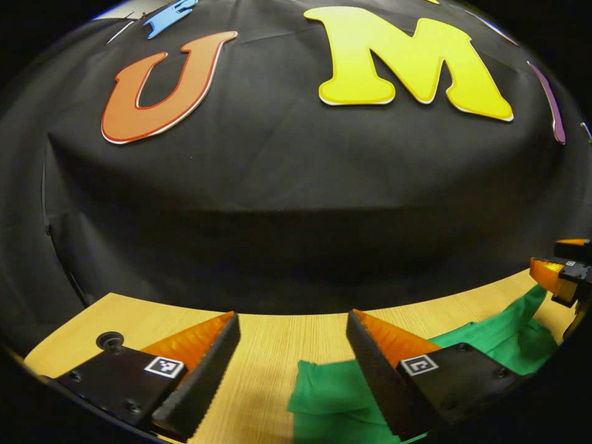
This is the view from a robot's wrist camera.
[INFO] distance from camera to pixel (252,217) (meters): 0.256
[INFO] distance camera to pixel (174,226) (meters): 0.285
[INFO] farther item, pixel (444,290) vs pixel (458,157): pixel (444,290)
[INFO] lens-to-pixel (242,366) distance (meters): 0.171
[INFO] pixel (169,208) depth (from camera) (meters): 0.272
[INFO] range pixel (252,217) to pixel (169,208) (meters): 0.147
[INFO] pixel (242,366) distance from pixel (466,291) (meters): 0.390
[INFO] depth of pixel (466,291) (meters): 0.242
